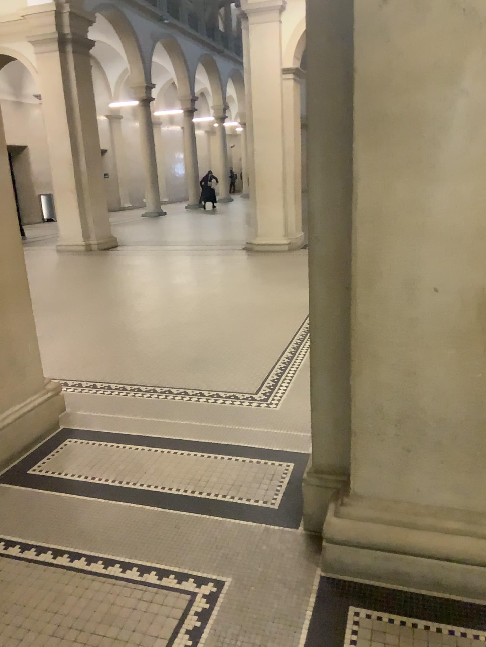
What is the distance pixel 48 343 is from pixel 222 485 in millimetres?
2754

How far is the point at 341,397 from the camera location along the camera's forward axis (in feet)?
7.01

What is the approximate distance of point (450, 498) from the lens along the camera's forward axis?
1.92m

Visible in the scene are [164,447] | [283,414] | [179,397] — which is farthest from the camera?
[179,397]

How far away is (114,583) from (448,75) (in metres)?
2.09

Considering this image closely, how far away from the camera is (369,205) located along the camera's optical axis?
5.68 feet

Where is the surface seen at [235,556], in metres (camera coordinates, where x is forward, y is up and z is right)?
(2.14, -0.96, -0.03)

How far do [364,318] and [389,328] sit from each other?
3.6 inches

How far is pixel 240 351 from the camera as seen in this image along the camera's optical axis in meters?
4.54

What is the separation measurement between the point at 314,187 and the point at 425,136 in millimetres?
483

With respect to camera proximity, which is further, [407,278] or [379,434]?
[379,434]

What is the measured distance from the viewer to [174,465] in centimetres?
285

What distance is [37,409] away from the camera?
3.17 meters

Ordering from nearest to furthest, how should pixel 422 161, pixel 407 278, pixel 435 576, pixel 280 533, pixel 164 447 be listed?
pixel 422 161 < pixel 407 278 < pixel 435 576 < pixel 280 533 < pixel 164 447

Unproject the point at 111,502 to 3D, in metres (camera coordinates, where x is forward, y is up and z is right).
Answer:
(2.54, -0.89, -0.62)

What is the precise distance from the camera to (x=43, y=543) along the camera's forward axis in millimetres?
2266

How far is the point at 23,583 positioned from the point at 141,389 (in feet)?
6.13

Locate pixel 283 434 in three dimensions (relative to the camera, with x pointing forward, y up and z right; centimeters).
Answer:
(312, -69, 24)

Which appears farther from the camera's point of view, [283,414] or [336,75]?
[283,414]

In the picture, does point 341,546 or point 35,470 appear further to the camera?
point 35,470

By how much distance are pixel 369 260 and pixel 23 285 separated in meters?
2.08

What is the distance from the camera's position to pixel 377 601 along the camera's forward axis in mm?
1909

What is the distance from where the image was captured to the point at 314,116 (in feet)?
6.45
